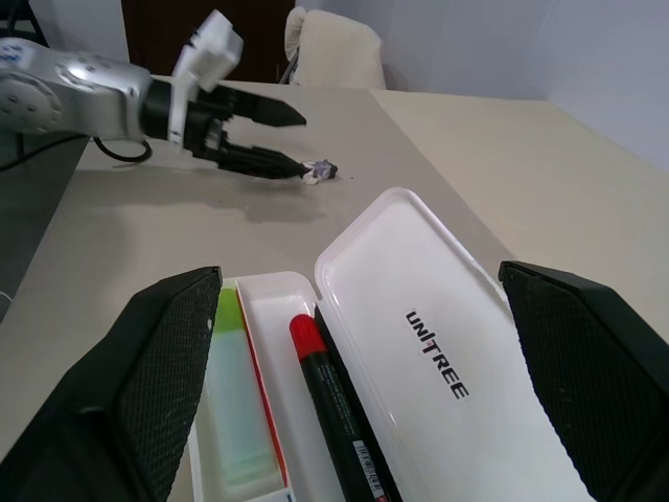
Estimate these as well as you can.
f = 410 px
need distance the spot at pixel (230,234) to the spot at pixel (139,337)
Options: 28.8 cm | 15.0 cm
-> 28.8 cm
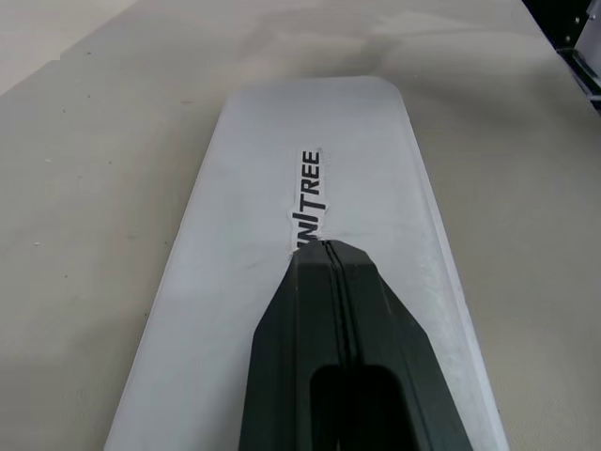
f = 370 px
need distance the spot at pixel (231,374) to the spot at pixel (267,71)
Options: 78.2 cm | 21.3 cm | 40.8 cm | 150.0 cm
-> 21.3 cm
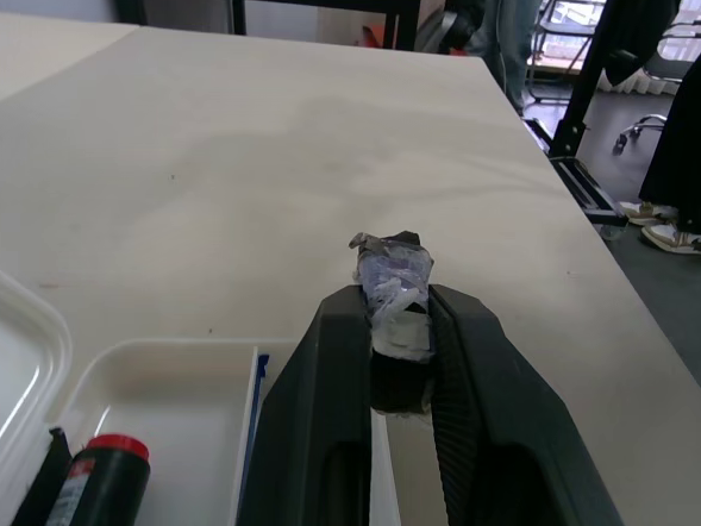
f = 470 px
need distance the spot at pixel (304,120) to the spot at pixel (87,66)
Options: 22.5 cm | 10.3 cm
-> 22.5 cm
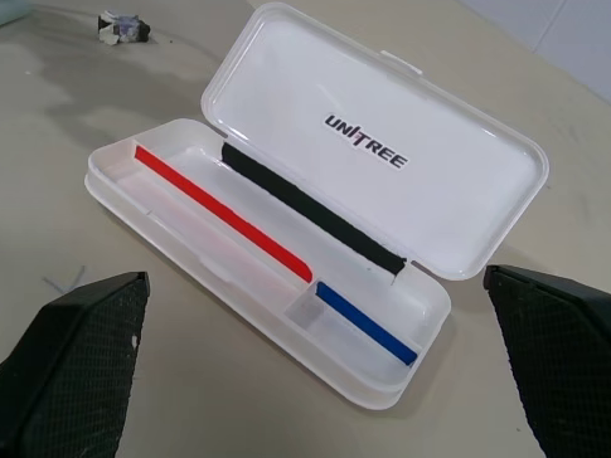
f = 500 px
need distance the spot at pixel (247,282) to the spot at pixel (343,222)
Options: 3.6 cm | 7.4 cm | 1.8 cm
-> 7.4 cm
